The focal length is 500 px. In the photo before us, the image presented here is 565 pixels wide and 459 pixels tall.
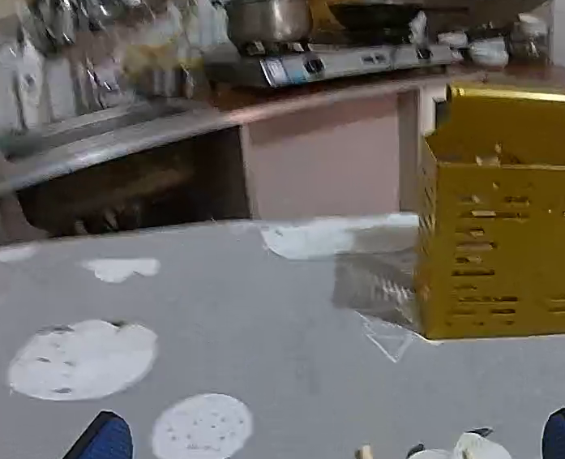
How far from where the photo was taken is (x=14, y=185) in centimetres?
86.3

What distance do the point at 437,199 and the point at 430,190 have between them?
0.075ft

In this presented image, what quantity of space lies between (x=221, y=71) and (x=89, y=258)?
1007 mm

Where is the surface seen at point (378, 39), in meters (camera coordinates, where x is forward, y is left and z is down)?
(1.508, -0.295, -0.614)

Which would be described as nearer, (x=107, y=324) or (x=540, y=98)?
(x=540, y=98)

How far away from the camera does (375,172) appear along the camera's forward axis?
1472 millimetres

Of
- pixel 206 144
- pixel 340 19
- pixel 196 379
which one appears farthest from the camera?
pixel 340 19

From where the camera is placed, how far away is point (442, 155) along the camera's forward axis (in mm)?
360

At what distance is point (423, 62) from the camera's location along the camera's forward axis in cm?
144.8

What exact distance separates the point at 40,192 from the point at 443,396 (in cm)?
97.7

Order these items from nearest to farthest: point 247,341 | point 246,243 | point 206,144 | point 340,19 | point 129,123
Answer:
point 247,341
point 246,243
point 129,123
point 206,144
point 340,19

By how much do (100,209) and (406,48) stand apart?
0.990m

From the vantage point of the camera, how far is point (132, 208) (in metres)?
1.114

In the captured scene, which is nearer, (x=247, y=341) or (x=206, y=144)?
(x=247, y=341)

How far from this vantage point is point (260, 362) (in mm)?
333

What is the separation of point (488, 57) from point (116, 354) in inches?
68.69

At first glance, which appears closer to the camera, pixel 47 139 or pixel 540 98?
pixel 540 98

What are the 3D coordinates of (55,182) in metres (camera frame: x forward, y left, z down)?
(1.008, 0.493, -0.108)

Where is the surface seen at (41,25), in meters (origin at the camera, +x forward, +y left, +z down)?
(1.246, 0.701, -0.596)

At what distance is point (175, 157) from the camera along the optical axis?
3.762 feet

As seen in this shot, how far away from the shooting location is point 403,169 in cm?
152.7

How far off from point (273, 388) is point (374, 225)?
0.753 feet

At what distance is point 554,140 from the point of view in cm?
34.2
